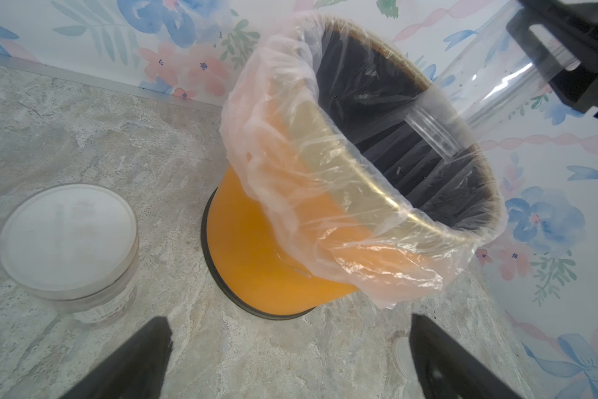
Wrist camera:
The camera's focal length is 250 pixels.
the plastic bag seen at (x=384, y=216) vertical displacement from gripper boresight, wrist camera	Up 0.009 metres
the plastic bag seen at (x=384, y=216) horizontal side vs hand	Right
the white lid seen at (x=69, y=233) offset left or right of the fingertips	Left 0.130 metres
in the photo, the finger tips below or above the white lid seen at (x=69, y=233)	Below
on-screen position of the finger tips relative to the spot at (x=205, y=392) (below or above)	Above
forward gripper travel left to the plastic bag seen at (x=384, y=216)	0.057 metres
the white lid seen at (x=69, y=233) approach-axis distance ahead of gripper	0.056 metres
